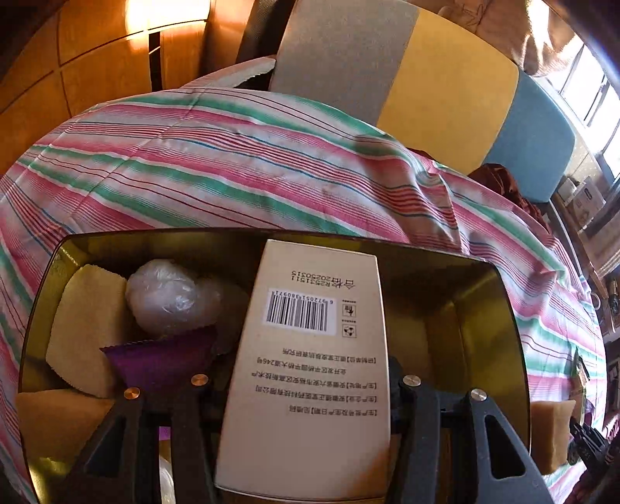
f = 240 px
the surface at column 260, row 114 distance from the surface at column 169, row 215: 0.171 m.
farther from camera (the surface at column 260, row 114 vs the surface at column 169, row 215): The surface at column 260, row 114.
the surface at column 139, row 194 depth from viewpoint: 0.164 m.
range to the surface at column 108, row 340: 0.078 m.
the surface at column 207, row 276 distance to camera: 0.111 m.
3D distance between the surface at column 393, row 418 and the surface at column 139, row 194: 0.230 m.
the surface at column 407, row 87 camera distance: 0.493 m.
